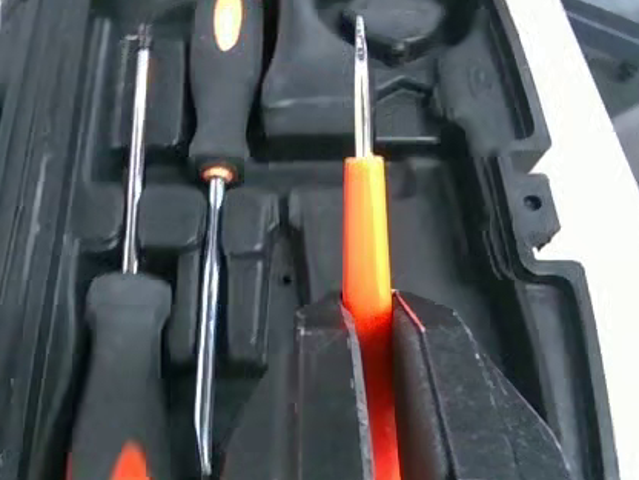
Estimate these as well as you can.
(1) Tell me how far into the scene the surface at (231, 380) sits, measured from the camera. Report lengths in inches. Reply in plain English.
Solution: From the viewpoint of this photo, the surface at (231, 380) is 6.1 inches away.
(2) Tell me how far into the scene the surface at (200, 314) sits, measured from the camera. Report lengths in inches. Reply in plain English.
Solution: From the viewpoint of this photo, the surface at (200, 314) is 6.2 inches away.
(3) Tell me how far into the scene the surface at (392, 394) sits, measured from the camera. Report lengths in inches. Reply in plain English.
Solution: From the viewpoint of this photo, the surface at (392, 394) is 3.5 inches away.
